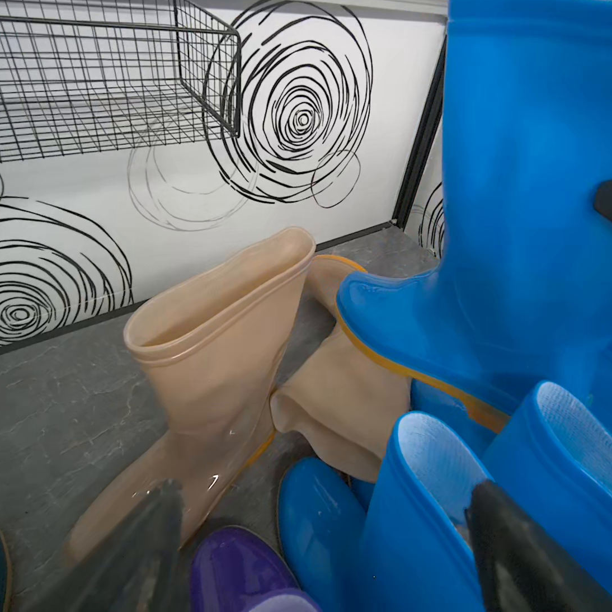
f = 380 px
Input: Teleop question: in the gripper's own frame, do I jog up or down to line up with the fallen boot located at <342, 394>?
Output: down
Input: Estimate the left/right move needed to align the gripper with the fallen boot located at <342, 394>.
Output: 16mm to the right
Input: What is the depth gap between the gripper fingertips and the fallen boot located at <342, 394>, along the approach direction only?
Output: around 272mm
